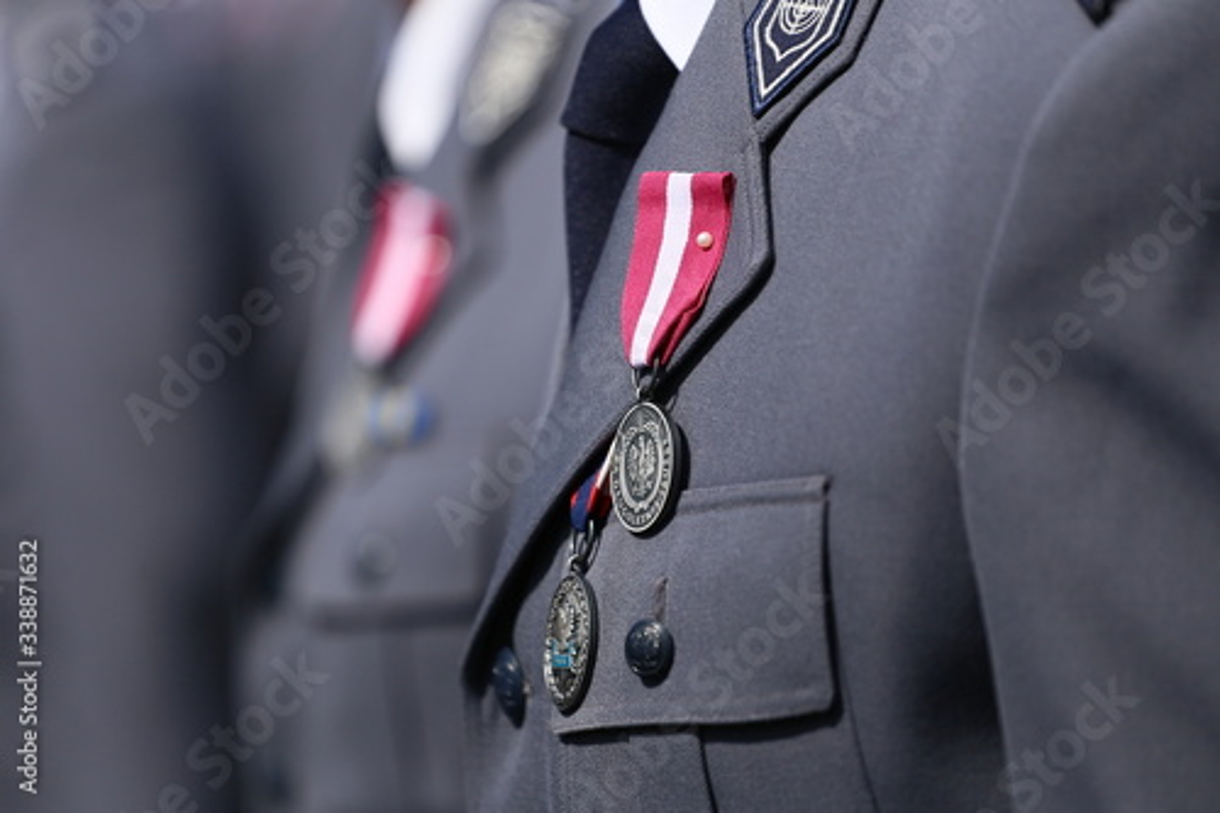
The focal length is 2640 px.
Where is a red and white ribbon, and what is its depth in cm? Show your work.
Pixel: (672, 260)
Edge pixels: (640, 367), (699, 174)
Span in pixels = √((699 − 640)² + (367 − 174)²) = 202 px
Physical span ≈ 5.5 cm
Distance = focal length × physical span ÷ span in pixels = 2640 × 5.5 ÷ 202 = 71.9 cm
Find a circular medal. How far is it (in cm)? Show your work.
Pixel: (569, 643)
Edge pixels: (564, 711), (574, 574)
Span in pixels = √((574 − 564)² + (711 − 574)²) = 137 px
Physical span ≈ 3.7 cm
Distance = focal length × physical span ÷ span in pixels = 2640 × 3.7 ÷ 137 = 71.3 cm
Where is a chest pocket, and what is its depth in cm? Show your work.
Pixel: (716, 611)
Edge pixels: (562, 733), (825, 499)
Span in pixels = √((825 − 562)² + (733 − 499)²) = 352 px
Physical span ≈ 8.9 cm
Distance = focal length × physical span ÷ span in pixels = 2640 × 8.9 ÷ 352 = 66.8 cm
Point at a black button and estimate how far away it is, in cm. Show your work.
Pixel: (508, 684)
Edge pixels: (503, 648), (516, 723)
Span in pixels = √((516 − 503)² + (723 − 648)²) = 76 px
Physical span ≈ 2.2 cm
Distance = focal length × physical span ÷ span in pixels = 2640 × 2.2 ÷ 76 = 76.4 cm
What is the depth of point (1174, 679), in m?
0.59
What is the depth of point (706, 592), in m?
0.67
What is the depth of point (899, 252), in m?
0.65
